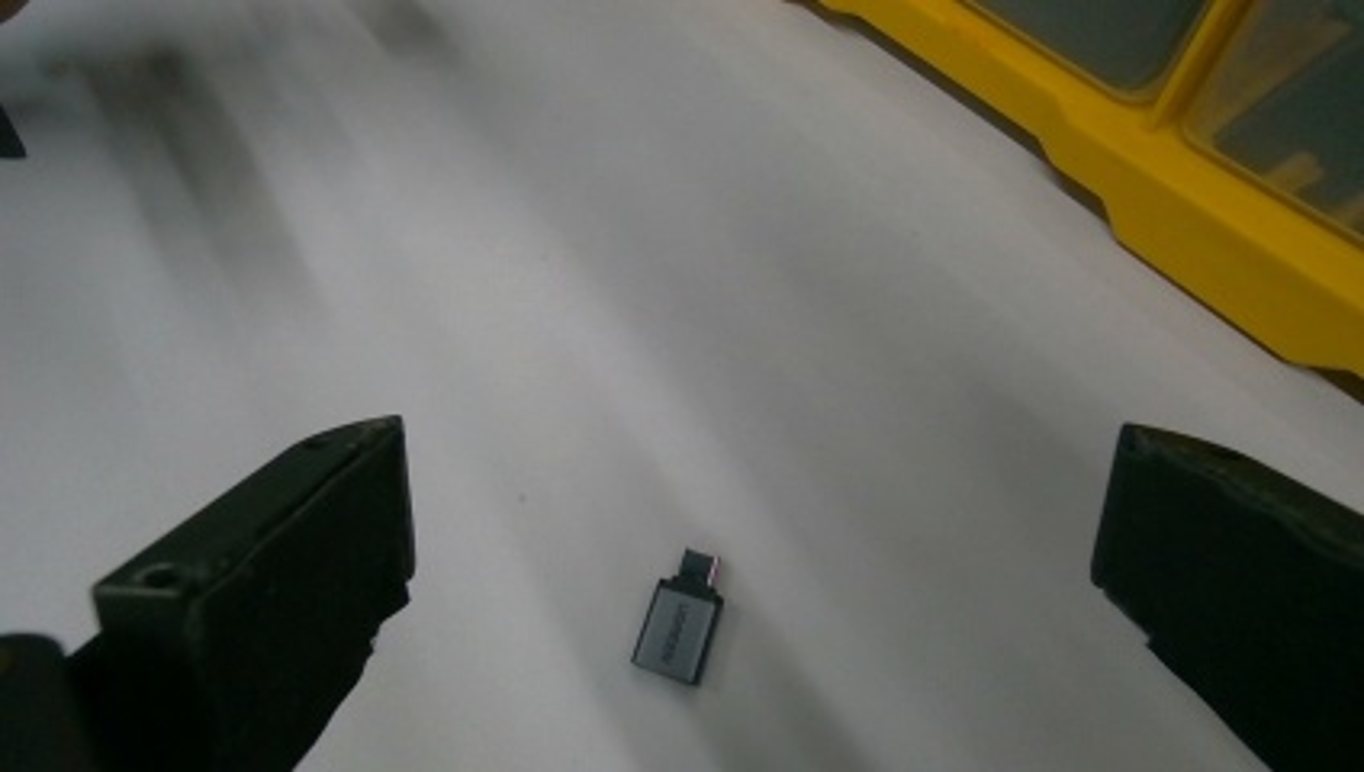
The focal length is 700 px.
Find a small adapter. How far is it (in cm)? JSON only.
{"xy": [670, 651], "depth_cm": 14.2}
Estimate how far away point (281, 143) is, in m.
0.24
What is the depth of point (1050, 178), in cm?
19.8
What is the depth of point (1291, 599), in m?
0.07
